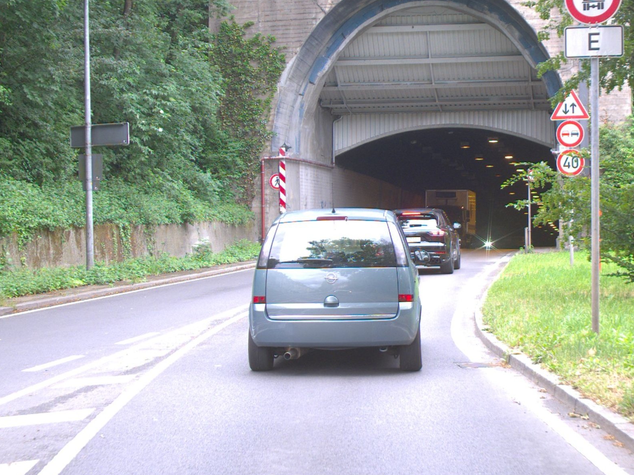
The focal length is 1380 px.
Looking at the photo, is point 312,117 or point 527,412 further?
point 312,117

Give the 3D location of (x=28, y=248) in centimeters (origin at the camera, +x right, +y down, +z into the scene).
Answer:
(-588, 23, 2814)

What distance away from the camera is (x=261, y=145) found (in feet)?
170

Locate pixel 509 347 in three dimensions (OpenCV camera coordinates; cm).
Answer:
(214, 121, 1527)

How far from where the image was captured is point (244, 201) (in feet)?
165

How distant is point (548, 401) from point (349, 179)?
50.7 meters

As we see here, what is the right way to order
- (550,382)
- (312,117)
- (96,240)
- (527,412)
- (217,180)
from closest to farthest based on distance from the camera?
(527,412)
(550,382)
(96,240)
(217,180)
(312,117)

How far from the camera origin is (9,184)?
2804 cm

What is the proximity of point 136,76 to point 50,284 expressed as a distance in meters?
11.0

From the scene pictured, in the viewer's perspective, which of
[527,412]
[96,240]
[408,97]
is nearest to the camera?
[527,412]

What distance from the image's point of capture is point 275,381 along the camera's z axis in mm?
12878

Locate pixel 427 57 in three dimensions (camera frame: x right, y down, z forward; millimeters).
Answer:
(4396, -7132, 54947)

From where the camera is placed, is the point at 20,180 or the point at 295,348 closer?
the point at 295,348

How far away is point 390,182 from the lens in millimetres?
73842

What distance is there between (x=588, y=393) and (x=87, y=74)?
75.4 ft

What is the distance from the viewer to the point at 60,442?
9527 mm

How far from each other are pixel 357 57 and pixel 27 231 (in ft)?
96.1

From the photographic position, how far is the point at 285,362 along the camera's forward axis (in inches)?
510

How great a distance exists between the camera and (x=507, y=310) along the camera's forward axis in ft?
64.0

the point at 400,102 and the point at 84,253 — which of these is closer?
the point at 84,253

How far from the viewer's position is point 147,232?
1431 inches

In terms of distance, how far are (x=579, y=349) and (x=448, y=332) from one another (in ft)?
16.3

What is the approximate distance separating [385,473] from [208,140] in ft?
135
